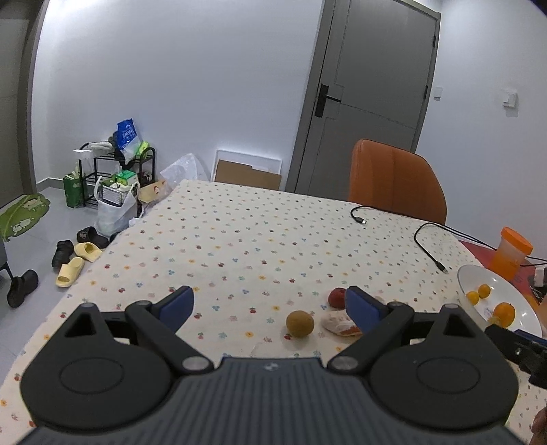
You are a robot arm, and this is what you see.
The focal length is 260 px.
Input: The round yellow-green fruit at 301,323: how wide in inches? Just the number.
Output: 1.1
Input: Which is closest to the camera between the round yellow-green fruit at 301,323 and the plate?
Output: round yellow-green fruit
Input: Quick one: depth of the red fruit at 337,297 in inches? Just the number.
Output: 10.6
